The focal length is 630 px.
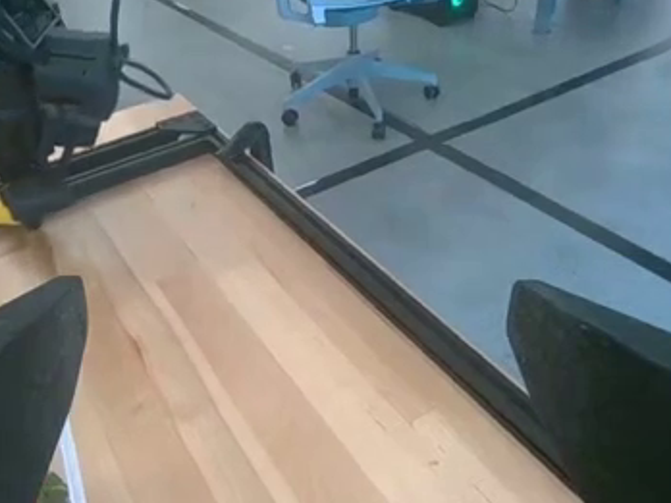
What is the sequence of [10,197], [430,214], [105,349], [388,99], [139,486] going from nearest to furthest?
[139,486], [105,349], [10,197], [430,214], [388,99]

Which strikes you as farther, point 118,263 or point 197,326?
point 118,263

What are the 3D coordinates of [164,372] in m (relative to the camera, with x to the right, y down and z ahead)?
(-0.137, 0.098, 0.490)

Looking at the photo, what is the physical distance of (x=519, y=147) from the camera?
260.0 centimetres

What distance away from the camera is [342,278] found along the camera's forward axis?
0.579 metres

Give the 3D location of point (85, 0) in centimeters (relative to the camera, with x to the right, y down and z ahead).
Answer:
(-175.6, -177.2, 411.2)

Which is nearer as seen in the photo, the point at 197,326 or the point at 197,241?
the point at 197,326

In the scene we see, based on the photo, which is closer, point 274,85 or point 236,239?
point 236,239

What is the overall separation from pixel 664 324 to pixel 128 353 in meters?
1.689

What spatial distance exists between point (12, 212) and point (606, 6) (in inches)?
158.91

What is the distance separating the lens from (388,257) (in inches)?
81.86

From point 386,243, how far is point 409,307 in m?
1.616

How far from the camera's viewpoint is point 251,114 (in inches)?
113.30

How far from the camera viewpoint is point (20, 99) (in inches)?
20.74

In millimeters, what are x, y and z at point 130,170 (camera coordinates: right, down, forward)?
(-251, -99, 731)

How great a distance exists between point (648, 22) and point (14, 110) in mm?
3826

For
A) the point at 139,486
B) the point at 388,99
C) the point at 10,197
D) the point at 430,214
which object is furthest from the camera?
the point at 388,99

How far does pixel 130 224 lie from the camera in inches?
25.98

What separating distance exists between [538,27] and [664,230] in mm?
1897

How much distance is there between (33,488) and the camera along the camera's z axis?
0.091 m

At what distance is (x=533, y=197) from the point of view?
232.7cm

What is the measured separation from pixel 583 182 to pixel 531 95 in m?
0.742

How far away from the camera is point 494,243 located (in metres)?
2.125
